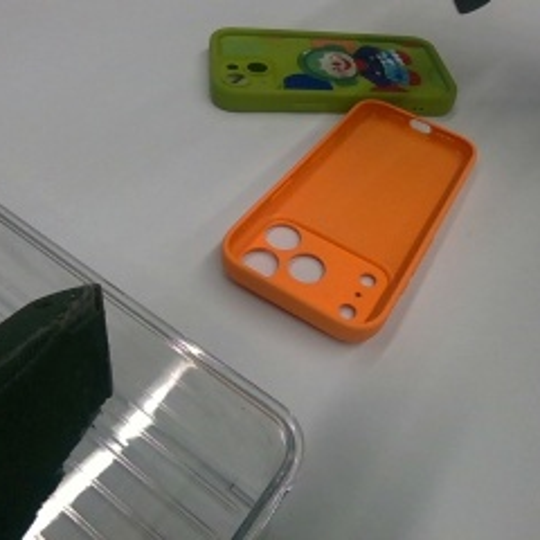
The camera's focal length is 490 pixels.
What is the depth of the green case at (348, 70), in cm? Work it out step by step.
True span: about 15.2 cm
Edge pixels: (210, 69), (448, 72)
Apparent span = sqrt((448 - 210)^2 + (72 - 69)^2) = 238 px
Distance = focal length * true span / apparent span = 490 * 15.2 / 238 = 31.3 cm
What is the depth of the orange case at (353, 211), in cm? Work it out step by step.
True span: about 7.7 cm
Edge pixels: (286, 174), (424, 251)
Apparent span = sqrt((424 - 286)^2 + (251 - 174)^2) = 158 px
Distance = focal length * true span / apparent span = 490 * 7.7 / 158 = 23.9 cm
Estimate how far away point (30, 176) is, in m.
0.234
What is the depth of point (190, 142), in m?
0.262
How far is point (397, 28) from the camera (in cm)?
36.7
